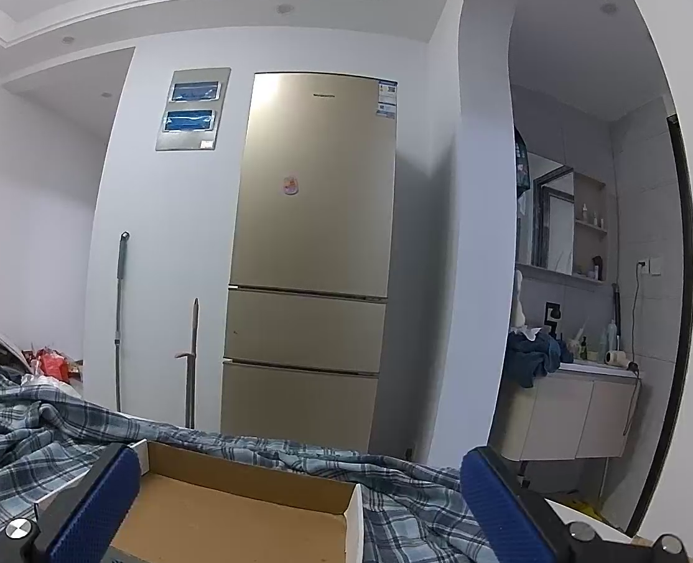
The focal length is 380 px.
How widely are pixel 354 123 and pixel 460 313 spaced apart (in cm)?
76.3

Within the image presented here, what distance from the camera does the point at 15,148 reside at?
2.053m

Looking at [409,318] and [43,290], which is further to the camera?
[43,290]

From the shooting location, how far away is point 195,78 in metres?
1.751

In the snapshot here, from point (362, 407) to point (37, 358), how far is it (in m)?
2.639

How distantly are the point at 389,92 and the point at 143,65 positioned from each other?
1.494m

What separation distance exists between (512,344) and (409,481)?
114.9 cm

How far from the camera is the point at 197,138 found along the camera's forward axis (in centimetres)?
173.5

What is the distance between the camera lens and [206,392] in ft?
5.298

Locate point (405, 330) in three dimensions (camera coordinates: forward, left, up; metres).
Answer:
(1.719, -0.272, -0.215)

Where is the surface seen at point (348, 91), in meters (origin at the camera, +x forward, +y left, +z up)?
(1.274, -0.024, 0.696)

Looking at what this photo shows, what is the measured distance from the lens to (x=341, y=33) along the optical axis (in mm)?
1822

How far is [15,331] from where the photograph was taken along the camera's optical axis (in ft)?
7.229

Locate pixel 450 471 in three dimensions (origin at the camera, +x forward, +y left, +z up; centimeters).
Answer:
(37.8, -12.2, -20.6)

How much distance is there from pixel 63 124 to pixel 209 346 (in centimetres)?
269.7

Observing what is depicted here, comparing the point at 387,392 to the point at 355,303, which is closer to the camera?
the point at 355,303

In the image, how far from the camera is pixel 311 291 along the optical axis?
1.233m

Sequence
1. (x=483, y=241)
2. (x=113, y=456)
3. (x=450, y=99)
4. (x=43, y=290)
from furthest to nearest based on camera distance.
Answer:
(x=43, y=290)
(x=450, y=99)
(x=483, y=241)
(x=113, y=456)

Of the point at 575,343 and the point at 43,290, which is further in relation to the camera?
the point at 43,290

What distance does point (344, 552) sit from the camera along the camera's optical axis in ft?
0.887

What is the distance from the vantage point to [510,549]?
0.234 feet

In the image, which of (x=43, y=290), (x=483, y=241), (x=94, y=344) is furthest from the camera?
(x=43, y=290)

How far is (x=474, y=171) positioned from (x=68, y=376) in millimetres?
3100
